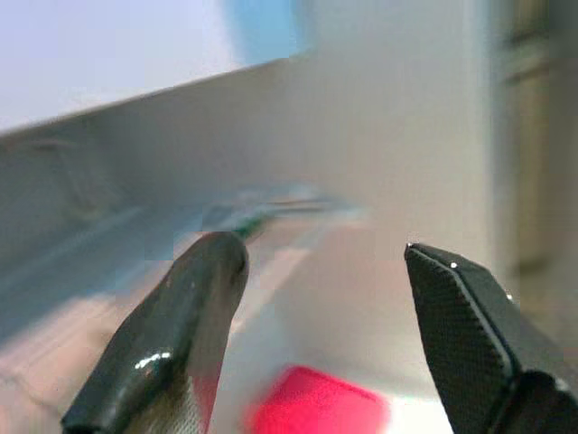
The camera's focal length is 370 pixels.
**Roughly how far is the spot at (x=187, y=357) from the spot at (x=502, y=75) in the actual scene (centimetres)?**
20.1 cm.

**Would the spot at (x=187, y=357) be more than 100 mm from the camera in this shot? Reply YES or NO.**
NO.

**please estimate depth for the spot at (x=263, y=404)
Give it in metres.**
0.259 m.

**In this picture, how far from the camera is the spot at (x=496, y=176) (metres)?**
0.206 m.

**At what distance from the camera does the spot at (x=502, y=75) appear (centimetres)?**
18.6 cm.

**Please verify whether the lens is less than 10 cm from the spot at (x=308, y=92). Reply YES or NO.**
NO.

